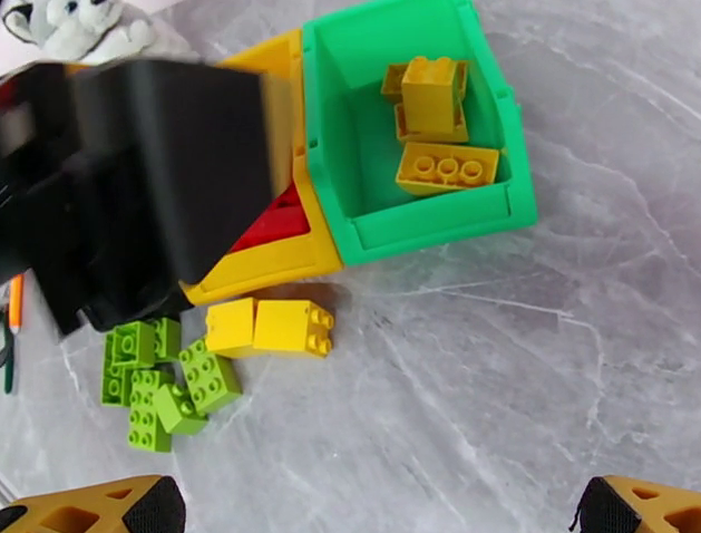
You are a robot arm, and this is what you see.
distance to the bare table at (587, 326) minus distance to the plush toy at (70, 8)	-9 cm
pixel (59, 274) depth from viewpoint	10 cm
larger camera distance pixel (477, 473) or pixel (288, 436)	pixel (288, 436)
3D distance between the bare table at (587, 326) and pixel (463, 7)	22 cm
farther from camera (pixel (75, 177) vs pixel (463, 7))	pixel (463, 7)
